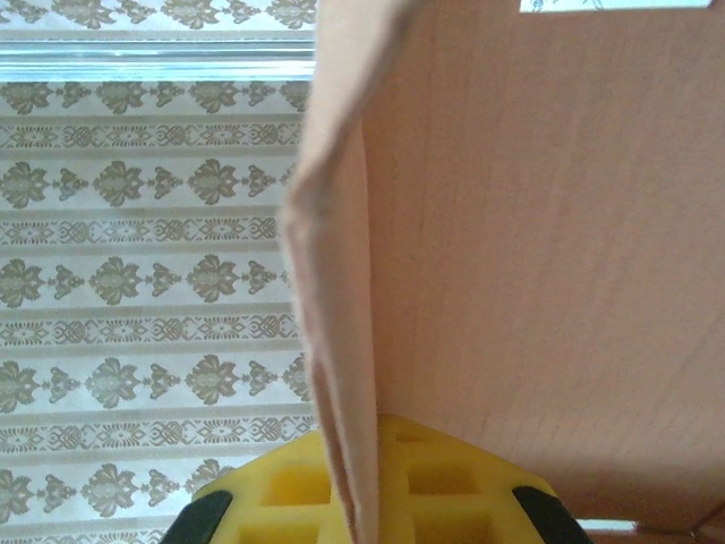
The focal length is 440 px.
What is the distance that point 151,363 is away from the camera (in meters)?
0.611

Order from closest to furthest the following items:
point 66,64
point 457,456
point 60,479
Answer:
1. point 457,456
2. point 60,479
3. point 66,64

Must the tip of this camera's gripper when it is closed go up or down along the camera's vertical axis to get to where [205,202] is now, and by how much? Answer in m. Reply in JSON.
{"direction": "up", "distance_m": 0.136}

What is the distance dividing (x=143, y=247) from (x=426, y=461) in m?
0.650

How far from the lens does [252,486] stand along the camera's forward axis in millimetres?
65

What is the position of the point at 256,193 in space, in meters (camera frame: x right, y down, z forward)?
(-0.160, -0.115, 0.647)

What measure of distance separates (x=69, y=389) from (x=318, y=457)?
0.674 m

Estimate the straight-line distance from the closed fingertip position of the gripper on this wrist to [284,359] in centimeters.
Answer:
54.8

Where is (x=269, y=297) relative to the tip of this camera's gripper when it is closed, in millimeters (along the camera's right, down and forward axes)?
(-139, 1, 537)

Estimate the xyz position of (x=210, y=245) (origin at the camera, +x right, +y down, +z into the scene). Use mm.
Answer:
(-224, -38, 634)

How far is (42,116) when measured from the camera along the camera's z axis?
641 millimetres

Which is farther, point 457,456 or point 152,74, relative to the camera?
point 152,74

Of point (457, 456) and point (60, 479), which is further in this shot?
point (60, 479)

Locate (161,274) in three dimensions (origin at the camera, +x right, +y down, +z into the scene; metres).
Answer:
(-0.291, 0.005, 0.626)

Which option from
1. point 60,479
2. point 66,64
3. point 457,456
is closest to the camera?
point 457,456

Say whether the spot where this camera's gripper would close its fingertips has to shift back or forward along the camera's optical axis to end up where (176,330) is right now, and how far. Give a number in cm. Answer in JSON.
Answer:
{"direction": "forward", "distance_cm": 52.5}

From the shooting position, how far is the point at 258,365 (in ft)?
2.029

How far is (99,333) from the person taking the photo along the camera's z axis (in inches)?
24.07

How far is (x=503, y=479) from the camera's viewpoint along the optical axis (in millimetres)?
65

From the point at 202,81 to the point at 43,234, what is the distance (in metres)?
0.318

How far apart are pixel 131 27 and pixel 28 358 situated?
47.5 cm

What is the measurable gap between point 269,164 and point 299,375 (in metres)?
0.309

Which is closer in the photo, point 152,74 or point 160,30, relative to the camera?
point 160,30

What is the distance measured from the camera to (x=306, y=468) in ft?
0.233

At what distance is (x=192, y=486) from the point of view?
594 mm

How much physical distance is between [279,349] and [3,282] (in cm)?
39.6

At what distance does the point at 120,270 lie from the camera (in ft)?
2.046
